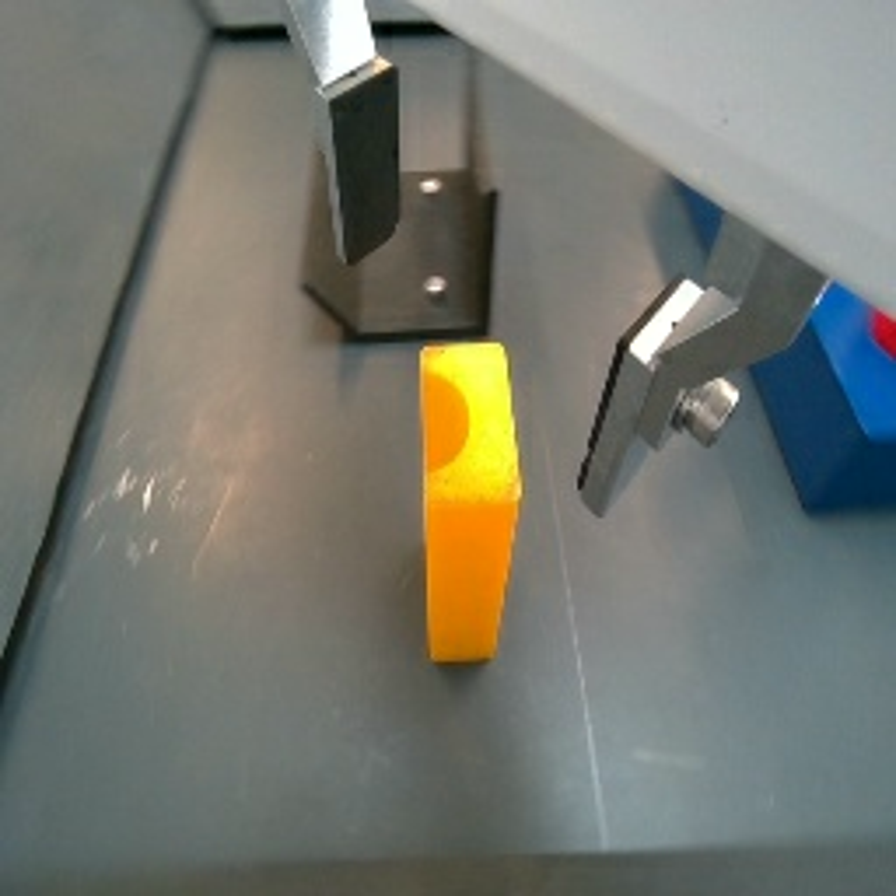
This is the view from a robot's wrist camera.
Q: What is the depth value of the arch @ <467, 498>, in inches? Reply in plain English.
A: In camera coordinates, the arch @ <467, 498> has a depth of 6.4in.
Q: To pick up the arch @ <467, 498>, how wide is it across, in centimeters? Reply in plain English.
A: The true width of the arch @ <467, 498> is 2.8cm.
